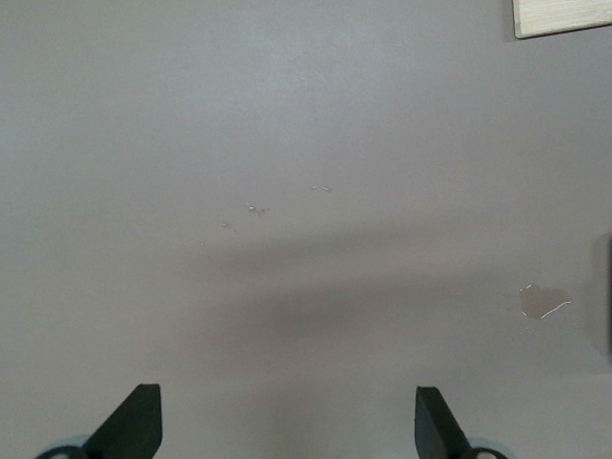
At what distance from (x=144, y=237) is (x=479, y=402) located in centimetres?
51.7

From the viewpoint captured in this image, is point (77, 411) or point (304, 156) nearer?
point (304, 156)

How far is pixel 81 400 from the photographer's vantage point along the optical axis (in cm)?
61.8

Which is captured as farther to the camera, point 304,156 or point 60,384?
point 60,384

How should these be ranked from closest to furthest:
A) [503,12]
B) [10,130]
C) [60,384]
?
[503,12]
[10,130]
[60,384]

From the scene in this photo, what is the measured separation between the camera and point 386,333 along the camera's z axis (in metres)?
0.587

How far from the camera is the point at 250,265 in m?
0.572

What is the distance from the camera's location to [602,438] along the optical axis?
0.611m

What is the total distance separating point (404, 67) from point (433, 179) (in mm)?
142

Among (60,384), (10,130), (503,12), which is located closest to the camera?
(503,12)

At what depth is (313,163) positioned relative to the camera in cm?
54.4

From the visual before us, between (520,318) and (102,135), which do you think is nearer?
(102,135)

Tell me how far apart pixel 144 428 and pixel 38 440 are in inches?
25.52

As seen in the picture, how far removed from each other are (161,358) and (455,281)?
417 mm

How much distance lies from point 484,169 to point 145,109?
43.0cm

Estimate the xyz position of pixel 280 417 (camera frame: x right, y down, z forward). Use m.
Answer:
(-0.036, 0.269, 0.616)

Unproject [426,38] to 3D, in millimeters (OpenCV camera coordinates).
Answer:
(144, -228, 510)

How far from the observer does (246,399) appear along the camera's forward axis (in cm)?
61.2

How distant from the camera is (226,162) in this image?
546 millimetres

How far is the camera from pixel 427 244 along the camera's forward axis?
1.840 feet

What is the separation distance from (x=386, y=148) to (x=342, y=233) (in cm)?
12.1

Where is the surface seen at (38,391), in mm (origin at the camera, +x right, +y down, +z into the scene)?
(-381, 231, 617)

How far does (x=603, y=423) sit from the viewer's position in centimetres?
60.6
